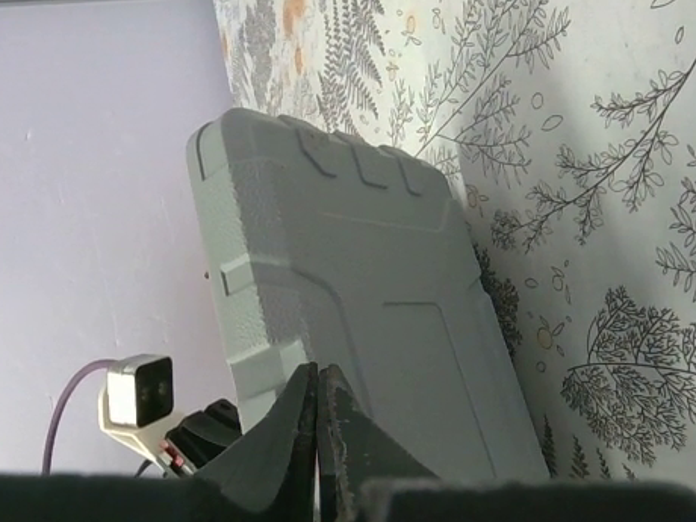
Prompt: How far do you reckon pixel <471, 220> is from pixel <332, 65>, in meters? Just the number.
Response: 0.196

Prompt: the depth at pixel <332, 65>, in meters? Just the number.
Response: 0.420

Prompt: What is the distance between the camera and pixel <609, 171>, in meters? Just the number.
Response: 0.194

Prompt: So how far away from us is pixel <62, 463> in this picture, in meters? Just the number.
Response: 0.760

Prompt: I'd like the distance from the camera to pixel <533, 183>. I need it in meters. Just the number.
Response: 0.230

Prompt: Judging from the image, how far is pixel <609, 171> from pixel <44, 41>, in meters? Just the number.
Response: 0.838

